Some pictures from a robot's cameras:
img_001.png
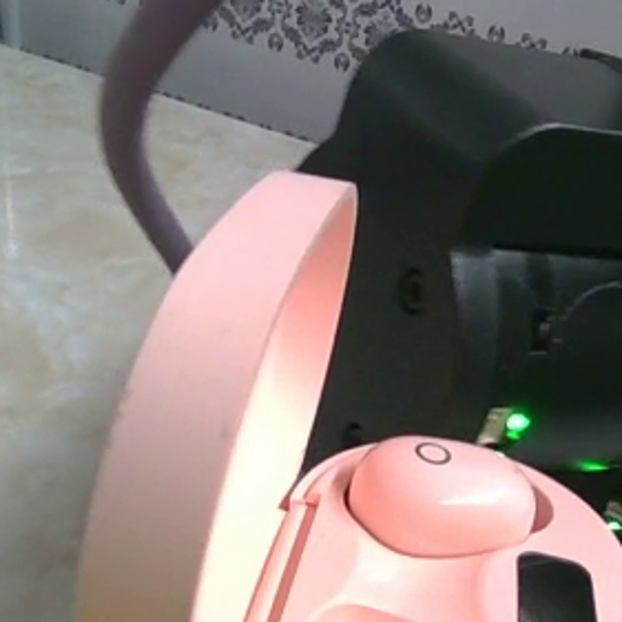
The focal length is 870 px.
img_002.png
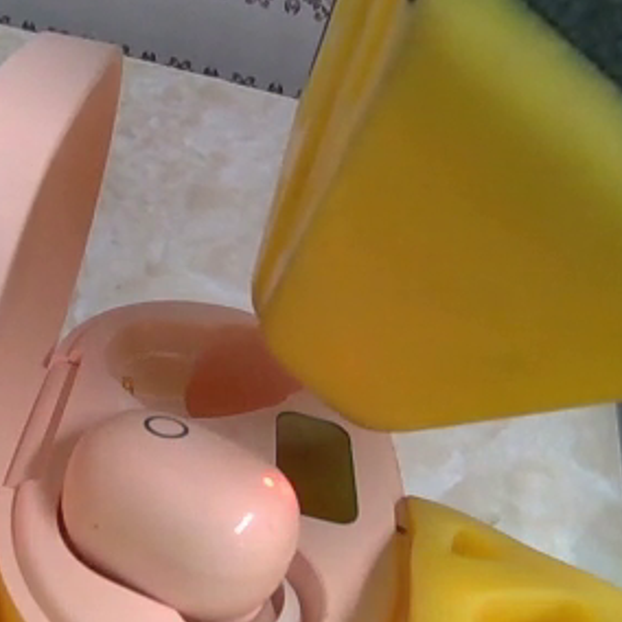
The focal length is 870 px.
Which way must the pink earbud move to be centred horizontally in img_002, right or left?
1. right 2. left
1
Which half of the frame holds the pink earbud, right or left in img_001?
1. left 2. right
2
